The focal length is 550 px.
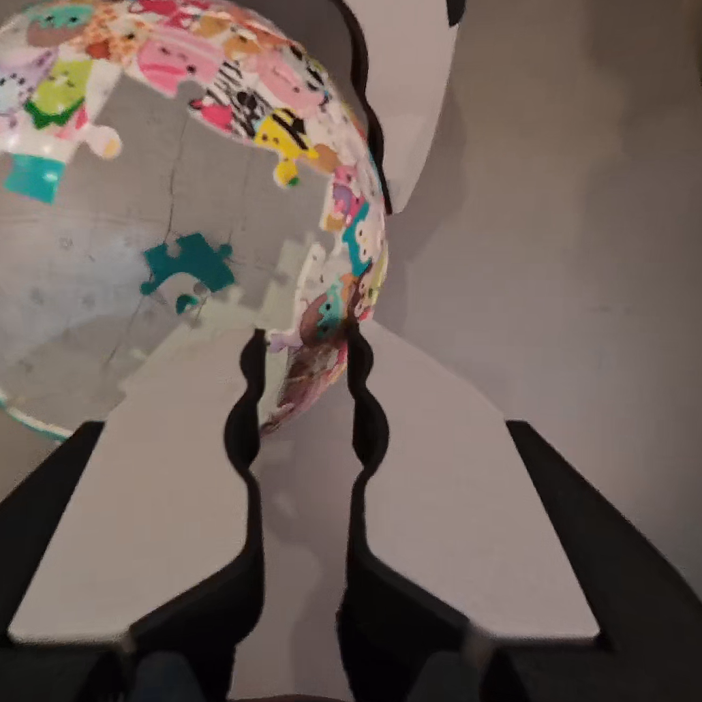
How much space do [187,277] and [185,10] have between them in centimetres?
5.8

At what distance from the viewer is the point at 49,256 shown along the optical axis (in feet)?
0.346

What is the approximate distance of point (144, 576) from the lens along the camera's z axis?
66 mm

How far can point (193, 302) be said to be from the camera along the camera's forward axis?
0.379ft

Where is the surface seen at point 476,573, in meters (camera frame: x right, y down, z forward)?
(0.015, 0.028, 0.069)

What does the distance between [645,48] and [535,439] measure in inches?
10.71

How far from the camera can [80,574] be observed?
6.5cm

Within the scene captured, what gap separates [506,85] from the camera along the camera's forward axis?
0.265 meters

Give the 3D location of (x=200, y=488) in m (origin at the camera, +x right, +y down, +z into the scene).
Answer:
(-0.022, 0.021, 0.079)

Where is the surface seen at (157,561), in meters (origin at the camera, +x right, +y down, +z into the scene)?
(-0.025, 0.027, 0.068)

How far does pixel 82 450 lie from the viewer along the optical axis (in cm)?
8.4

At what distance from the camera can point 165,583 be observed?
6.5 centimetres

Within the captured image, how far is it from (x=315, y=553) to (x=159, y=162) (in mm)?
191

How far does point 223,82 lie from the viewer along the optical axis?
112mm

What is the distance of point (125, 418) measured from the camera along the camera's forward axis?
92 millimetres
